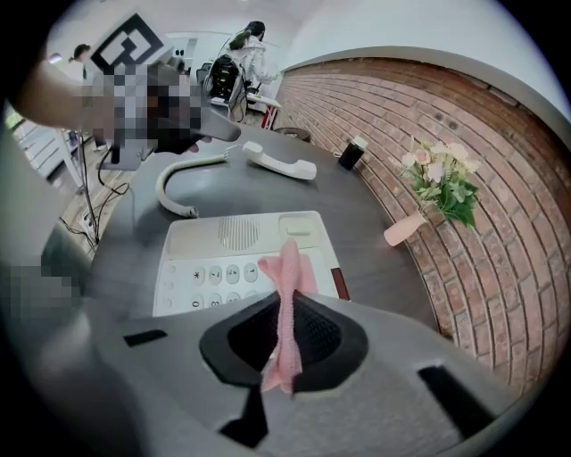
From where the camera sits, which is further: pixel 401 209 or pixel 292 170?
pixel 401 209

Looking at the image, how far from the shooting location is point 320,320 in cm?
6.7

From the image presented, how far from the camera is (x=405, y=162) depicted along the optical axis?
0.810 ft

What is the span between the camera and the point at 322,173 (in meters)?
0.456

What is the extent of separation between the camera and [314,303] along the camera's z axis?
8.2 centimetres

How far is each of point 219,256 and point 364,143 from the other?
696 mm

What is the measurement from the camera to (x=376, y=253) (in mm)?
311

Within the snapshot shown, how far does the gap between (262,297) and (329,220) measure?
261 mm

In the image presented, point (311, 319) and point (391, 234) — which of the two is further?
point (391, 234)

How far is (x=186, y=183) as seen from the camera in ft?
0.726

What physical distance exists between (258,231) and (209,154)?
286 mm

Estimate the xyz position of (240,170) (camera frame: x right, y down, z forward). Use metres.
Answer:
(-0.111, -0.128, 0.299)

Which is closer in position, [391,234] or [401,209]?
[391,234]

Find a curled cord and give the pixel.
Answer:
[161, 187]

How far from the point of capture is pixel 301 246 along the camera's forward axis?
0.518 ft

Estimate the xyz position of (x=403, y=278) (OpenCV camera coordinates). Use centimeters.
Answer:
(33.1, 15.5, 29.4)

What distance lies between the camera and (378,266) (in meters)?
0.283

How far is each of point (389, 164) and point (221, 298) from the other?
2.396 feet
